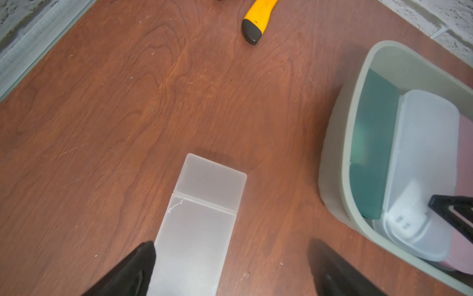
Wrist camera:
Give me the fingertip distance to the grey-green storage box at <340, 143>.
approx. 0.159 meters

Give me the fingertip distance to the white translucent pencil case at <425, 158>.
approx. 0.328 meters

